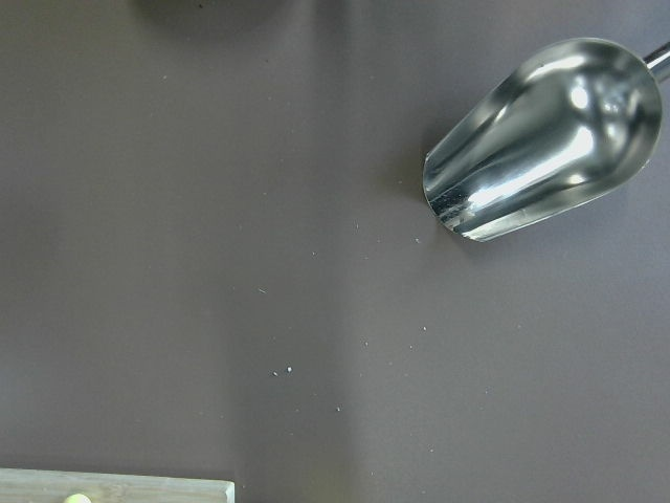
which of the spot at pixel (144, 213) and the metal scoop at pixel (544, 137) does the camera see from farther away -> The spot at pixel (144, 213).
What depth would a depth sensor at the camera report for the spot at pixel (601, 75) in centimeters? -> Around 29.8 cm.
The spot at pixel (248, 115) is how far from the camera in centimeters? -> Around 35.6 cm.
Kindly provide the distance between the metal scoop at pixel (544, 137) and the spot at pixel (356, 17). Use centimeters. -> Around 15.7 cm.
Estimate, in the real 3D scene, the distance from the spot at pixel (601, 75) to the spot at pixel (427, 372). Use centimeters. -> Around 22.3 cm.
